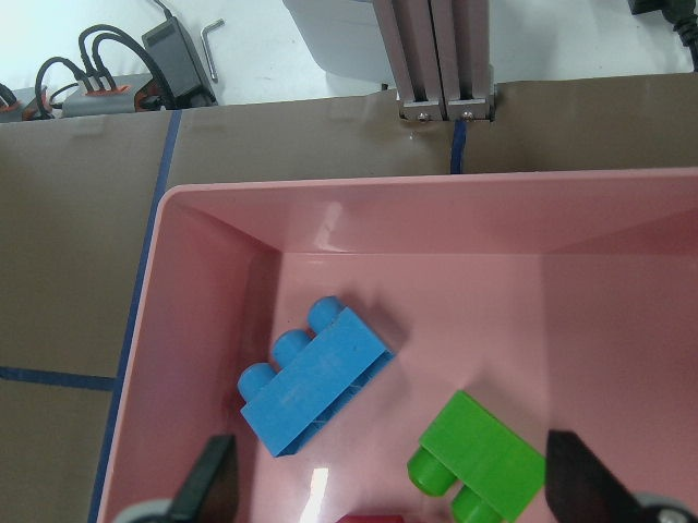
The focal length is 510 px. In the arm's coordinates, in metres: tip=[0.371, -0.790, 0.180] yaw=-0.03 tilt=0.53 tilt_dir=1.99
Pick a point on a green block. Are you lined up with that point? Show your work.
Green block: pixel (480, 458)
Where the gripper would land: (434, 447)
Error right in the image ~ 0.024 m
Error up in the image ~ -0.005 m
Image right, in the arm's axes = (cos(yaw), sin(yaw)) = (cos(-0.03), sin(-0.03)) = (1.000, -0.030)
Image up, in the arm's axes = (-sin(yaw), cos(yaw)) = (0.030, 1.000)
Move = error right * image right + error up * image up = 0.024 * (1.000, -0.030) + (-0.005) * (0.030, 1.000) = (0.024, -0.006) m
Goal = tip + move = (0.371, -0.790) + (0.024, -0.006) = (0.395, -0.796) m
Distance to move = sqrt(0.024**2 + (-0.006)**2) = 0.025 m
Lined up (within 0.02 m)? 0.025 >= 0.02, so no
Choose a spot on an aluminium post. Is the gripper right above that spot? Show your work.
Aluminium post: pixel (443, 53)
Where the gripper would land: (434, 447)
Error right in the image ~ 0.027 m
Error up in the image ~ 0.223 m
Image right, in the arm's axes = (cos(yaw), sin(yaw)) = (cos(-0.03), sin(-0.03)) = (1.000, -0.030)
Image up, in the arm's axes = (-sin(yaw), cos(yaw)) = (0.030, 1.000)
Move = error right * image right + error up * image up = 0.027 * (1.000, -0.030) + 0.223 * (0.030, 1.000) = (0.034, 0.222) m
Goal = tip + move = (0.371, -0.790) + (0.034, 0.222) = (0.405, -0.568) m
Distance to move = sqrt(0.034**2 + 0.222**2) = 0.225 m
Lined up (within 0.02 m)? 0.225 >= 0.02, so no
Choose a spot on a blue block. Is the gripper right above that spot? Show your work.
Blue block: pixel (316, 376)
Where the gripper would land: (434, 447)
Error right in the image ~ -0.068 m
Error up in the image ~ 0.043 m
Image right, in the arm's axes = (cos(yaw), sin(yaw)) = (cos(-0.03), sin(-0.03)) = (1.000, -0.030)
Image up, in the arm's axes = (-sin(yaw), cos(yaw)) = (0.030, 1.000)
Move = error right * image right + error up * image up = -0.068 * (1.000, -0.030) + 0.043 * (0.030, 1.000) = (-0.067, 0.045) m
Goal = tip + move = (0.371, -0.790) + (-0.067, 0.045) = (0.304, -0.745) m
Distance to move = sqrt((-0.067)**2 + 0.045**2) = 0.081 m
Lined up (within 0.02 m)? 0.081 >= 0.02, so no
